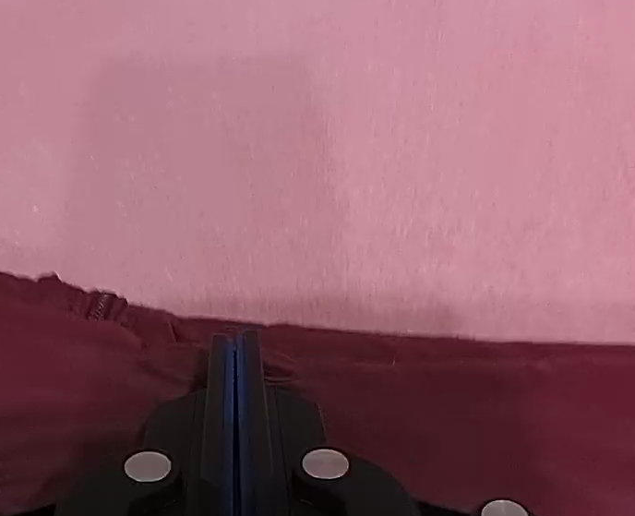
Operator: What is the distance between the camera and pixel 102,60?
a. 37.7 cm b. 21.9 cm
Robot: b
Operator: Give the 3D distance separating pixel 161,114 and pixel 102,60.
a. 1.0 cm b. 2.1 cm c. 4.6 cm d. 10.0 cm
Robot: c
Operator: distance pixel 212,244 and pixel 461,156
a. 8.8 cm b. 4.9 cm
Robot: a
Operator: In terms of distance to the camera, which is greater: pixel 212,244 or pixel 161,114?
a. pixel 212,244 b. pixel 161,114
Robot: b
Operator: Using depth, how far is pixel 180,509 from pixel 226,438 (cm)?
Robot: 1.7 cm
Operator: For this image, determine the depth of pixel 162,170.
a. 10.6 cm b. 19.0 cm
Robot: b
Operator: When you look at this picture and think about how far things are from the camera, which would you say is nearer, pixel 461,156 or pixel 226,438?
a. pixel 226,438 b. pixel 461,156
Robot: a
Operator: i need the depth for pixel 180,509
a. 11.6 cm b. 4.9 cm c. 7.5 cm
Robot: c
